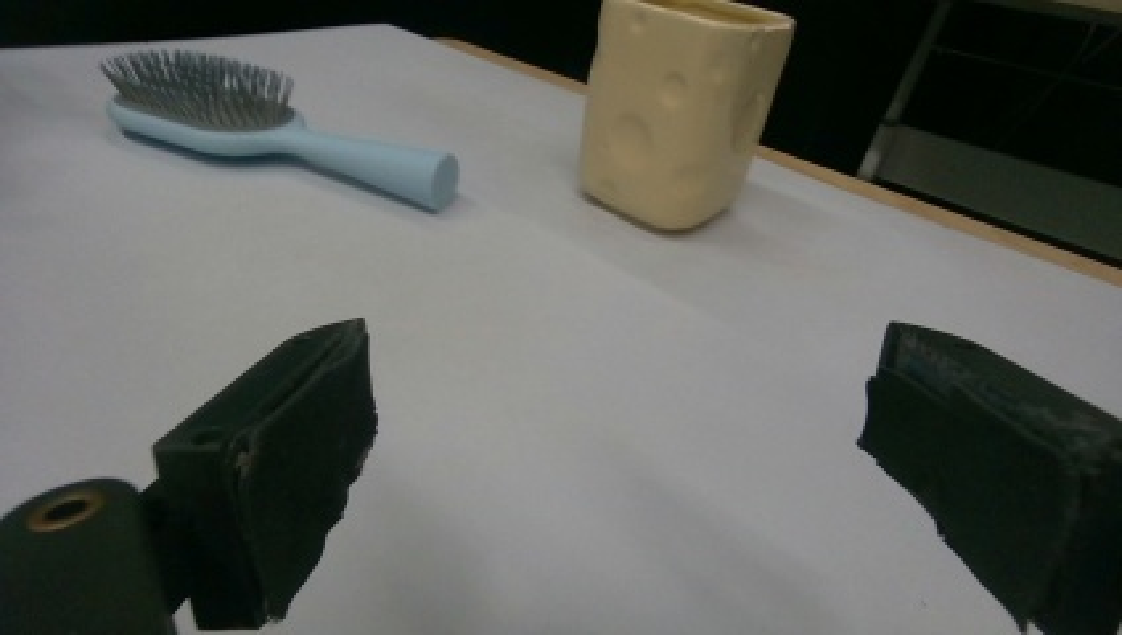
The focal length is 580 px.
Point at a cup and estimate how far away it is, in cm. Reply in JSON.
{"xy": [681, 112], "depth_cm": 28.2}
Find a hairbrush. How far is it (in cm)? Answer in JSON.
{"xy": [265, 123], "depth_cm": 33.0}
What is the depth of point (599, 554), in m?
0.164
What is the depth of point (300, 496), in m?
0.069
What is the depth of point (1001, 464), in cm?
6.3
